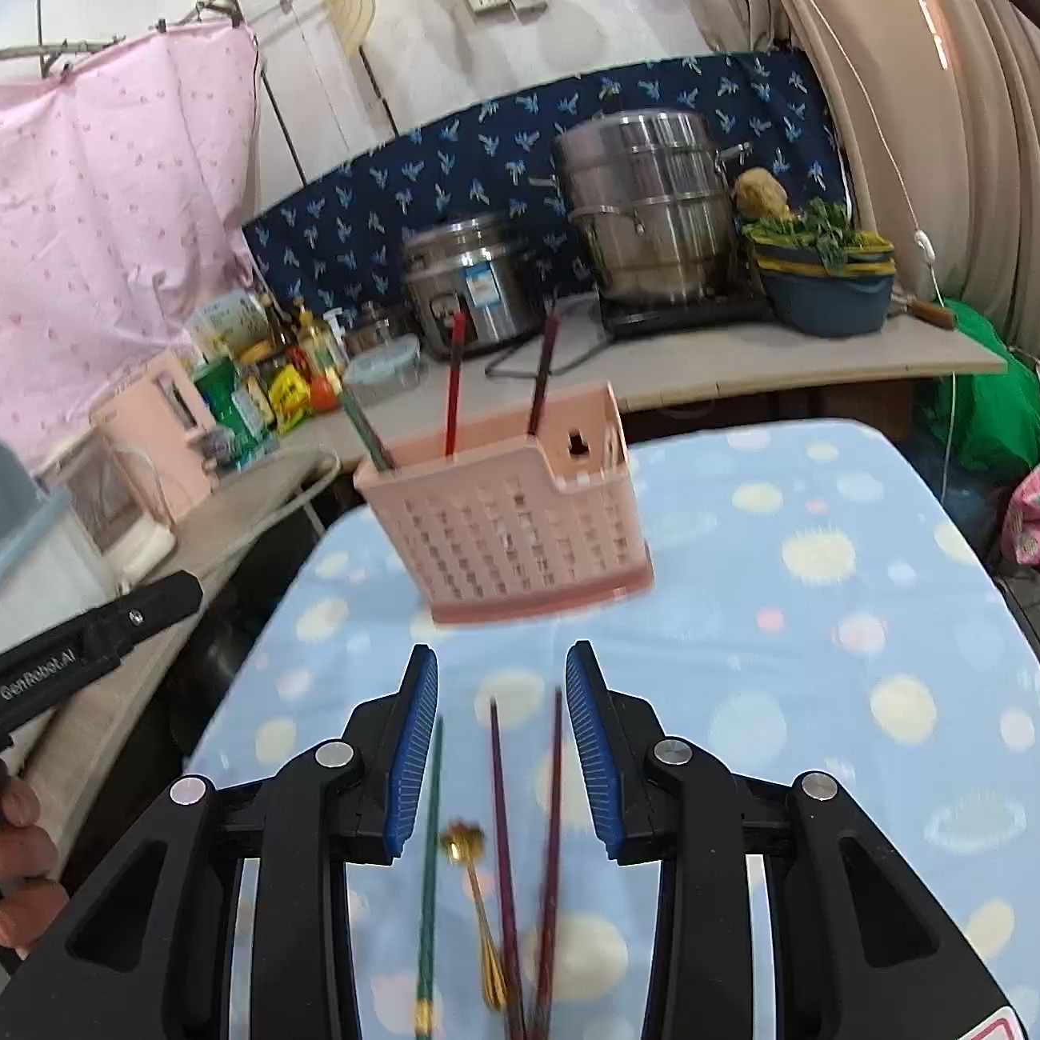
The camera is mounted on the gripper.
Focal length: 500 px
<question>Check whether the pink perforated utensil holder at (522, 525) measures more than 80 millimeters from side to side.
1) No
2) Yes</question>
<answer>2</answer>
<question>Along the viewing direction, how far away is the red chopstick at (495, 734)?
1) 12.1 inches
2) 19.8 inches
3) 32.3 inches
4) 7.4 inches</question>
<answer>1</answer>
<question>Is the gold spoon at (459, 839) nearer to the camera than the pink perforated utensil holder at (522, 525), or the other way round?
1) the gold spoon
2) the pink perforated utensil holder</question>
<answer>1</answer>
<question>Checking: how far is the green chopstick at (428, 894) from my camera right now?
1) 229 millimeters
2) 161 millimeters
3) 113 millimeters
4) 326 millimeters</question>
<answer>1</answer>
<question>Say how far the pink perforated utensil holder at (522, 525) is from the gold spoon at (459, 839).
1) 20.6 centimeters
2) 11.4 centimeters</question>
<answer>1</answer>
